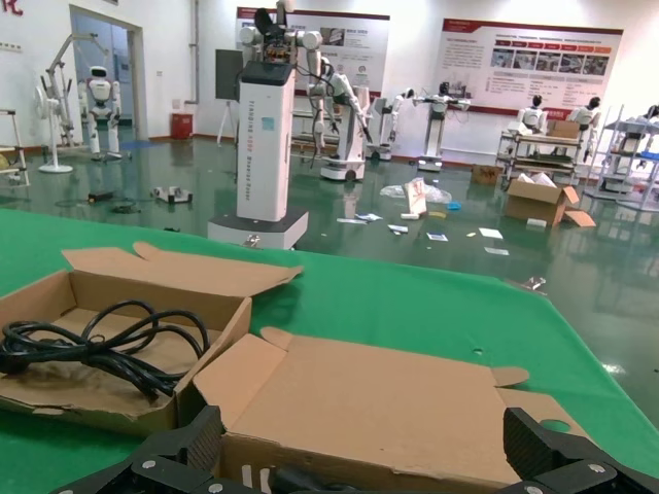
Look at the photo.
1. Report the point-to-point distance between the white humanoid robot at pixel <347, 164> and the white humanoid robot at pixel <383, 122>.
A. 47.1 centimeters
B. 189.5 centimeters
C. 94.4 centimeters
B
